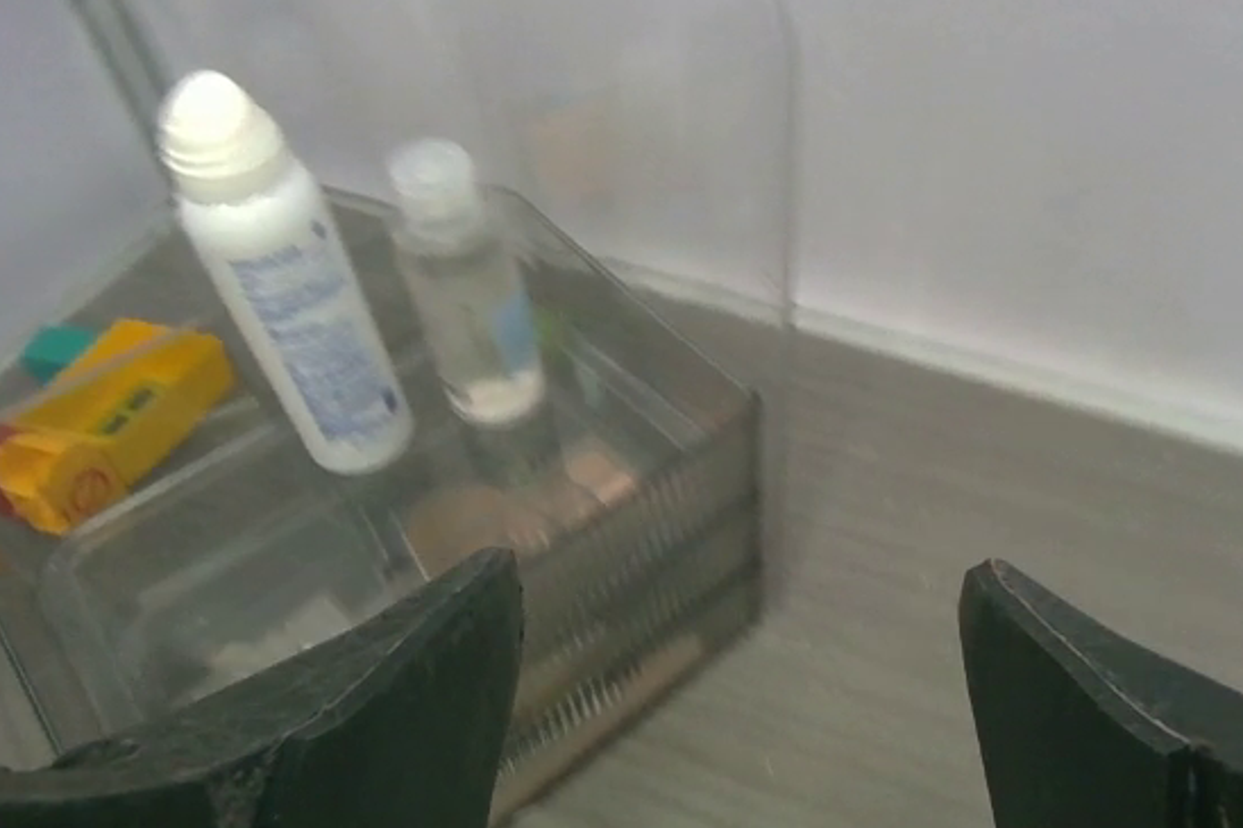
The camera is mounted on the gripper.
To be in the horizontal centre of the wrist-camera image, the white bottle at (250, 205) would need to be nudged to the right.
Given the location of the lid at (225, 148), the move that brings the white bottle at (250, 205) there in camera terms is 0.2 cm to the left, 1.4 cm up and 1.1 cm back.
